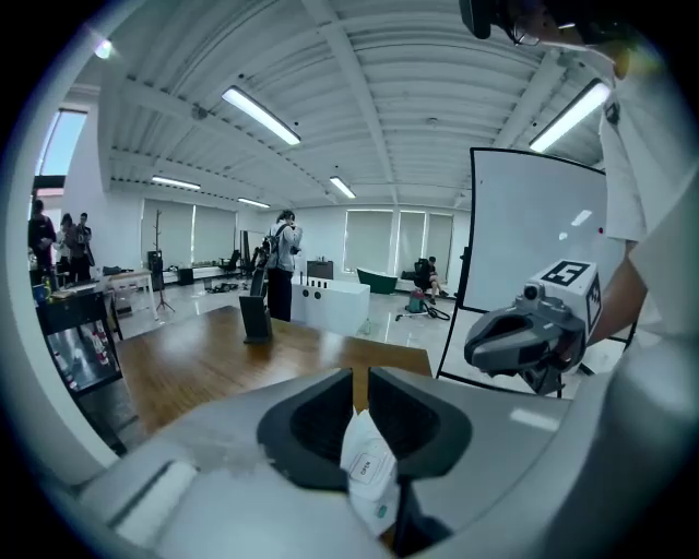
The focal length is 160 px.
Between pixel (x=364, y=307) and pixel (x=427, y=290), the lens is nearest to pixel (x=364, y=307).
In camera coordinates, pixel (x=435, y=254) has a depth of 14.4 feet.
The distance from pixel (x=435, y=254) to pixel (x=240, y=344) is 15.9 feet.
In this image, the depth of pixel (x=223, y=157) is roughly 7.3 feet.
